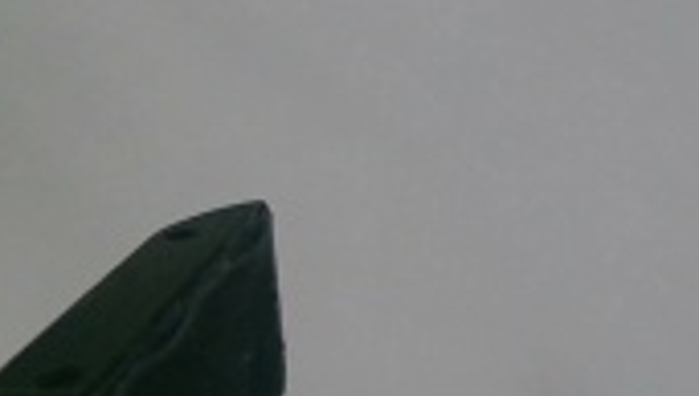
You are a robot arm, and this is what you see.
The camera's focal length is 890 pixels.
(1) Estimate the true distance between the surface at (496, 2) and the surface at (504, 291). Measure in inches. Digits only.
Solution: 6.1
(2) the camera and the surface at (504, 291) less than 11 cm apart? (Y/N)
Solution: N
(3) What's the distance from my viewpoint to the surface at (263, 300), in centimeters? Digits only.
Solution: 9.6
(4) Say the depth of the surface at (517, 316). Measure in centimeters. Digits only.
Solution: 22.2
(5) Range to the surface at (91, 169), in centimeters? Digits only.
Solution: 24.3
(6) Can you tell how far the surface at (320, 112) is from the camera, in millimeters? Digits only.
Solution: 275
